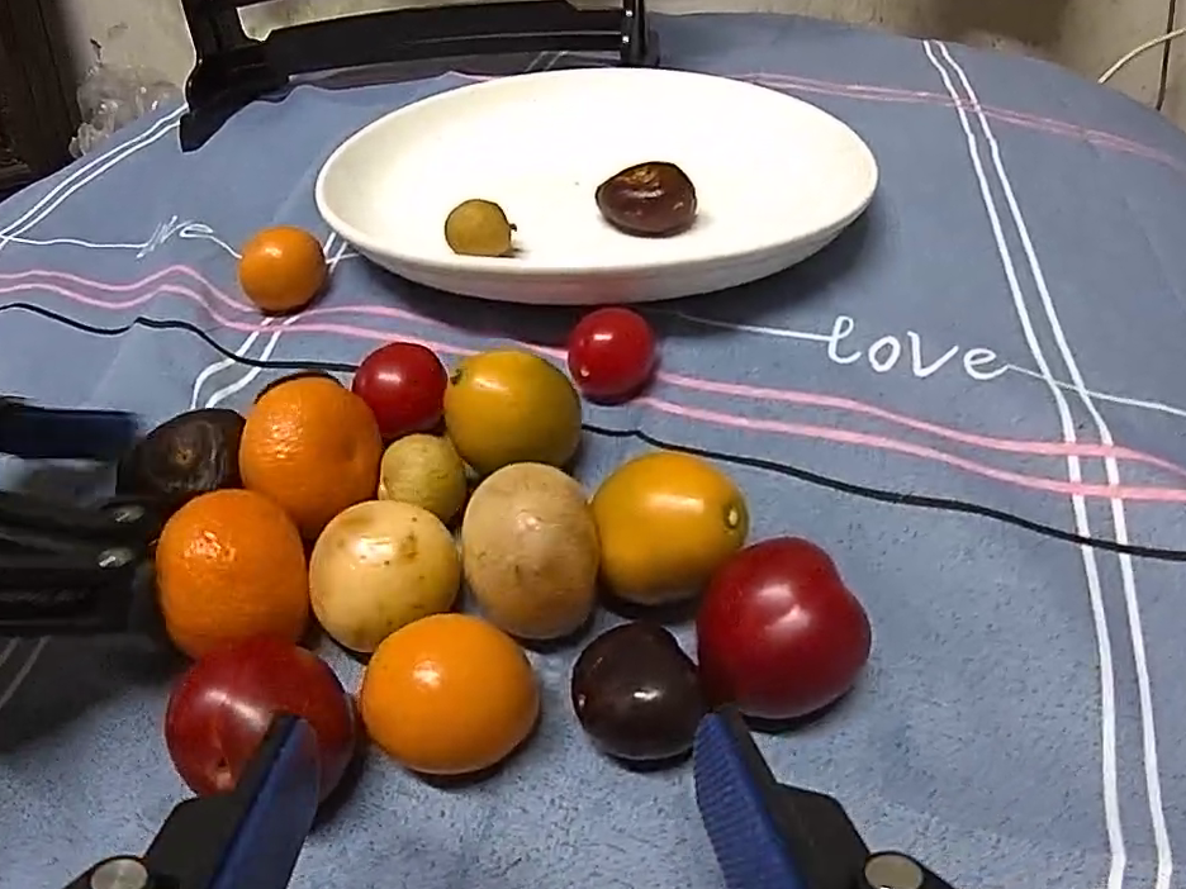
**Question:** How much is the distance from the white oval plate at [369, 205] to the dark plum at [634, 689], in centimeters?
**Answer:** It comes to 28.3 cm.

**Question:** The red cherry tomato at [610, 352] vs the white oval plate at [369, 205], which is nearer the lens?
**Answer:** The red cherry tomato, by the look of it.

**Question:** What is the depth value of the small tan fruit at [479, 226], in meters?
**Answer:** Depth: 0.290 m.

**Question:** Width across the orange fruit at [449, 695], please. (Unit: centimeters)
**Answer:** About 3.6 cm, judging by the image.

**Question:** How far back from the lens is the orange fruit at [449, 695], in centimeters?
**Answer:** Roughly 15.4 cm.

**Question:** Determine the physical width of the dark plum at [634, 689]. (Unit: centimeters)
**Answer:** Probably around 2.7 cm.

